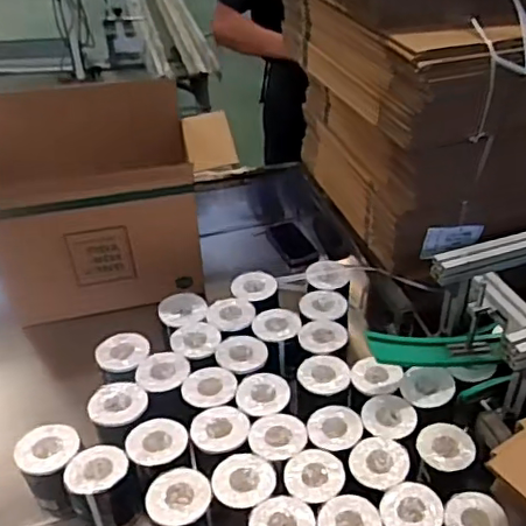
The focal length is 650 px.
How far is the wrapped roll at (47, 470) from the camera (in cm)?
105.4
